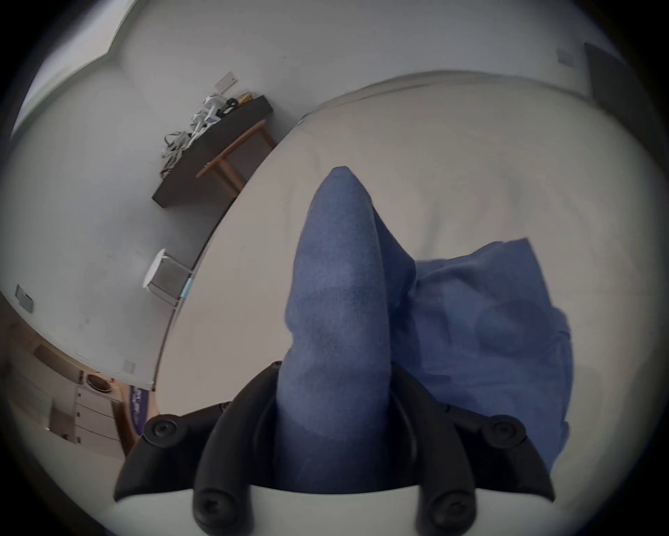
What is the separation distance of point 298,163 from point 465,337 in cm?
47.3

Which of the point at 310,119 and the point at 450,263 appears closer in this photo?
the point at 450,263

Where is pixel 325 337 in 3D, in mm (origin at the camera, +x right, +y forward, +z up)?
(-3, 67, -24)

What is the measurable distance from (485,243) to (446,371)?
12.3 centimetres

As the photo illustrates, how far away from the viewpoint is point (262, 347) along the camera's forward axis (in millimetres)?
198

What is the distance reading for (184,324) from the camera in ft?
0.993

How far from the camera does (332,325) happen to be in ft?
0.221

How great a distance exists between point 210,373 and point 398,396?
0.851 ft

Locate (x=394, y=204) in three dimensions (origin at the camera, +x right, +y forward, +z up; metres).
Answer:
(0.073, 0.227, 0.079)

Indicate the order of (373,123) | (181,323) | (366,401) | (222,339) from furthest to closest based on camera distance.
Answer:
1. (373,123)
2. (181,323)
3. (222,339)
4. (366,401)

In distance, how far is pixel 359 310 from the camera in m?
0.068

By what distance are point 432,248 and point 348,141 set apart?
13.96 inches

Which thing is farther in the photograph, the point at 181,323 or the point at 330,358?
the point at 181,323

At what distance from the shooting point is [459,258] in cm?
15.8

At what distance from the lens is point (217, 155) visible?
0.713 meters

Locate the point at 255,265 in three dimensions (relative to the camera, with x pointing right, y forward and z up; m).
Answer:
(-0.118, 0.280, 0.005)

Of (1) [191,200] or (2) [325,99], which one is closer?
(2) [325,99]

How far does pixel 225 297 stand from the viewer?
276 millimetres

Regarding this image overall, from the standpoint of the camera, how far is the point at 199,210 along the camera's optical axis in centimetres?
144.3

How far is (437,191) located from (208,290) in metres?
0.395

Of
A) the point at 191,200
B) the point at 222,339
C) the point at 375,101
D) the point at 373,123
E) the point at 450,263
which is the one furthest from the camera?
the point at 191,200

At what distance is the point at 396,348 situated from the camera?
0.432 ft

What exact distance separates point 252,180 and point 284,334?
0.506 metres
